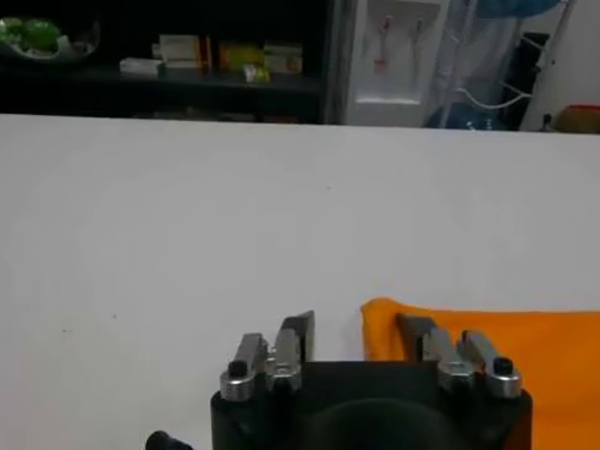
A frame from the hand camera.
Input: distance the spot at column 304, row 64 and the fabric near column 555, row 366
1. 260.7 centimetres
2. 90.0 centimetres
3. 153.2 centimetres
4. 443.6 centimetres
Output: 3
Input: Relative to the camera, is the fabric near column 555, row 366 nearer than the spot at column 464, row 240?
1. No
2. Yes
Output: 2
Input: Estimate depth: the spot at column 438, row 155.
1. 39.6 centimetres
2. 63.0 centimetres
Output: 1
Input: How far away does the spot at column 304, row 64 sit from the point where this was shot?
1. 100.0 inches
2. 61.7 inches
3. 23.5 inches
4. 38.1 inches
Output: 2
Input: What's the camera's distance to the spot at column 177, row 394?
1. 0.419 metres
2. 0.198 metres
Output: 2
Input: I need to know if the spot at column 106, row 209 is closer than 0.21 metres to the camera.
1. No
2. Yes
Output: 1
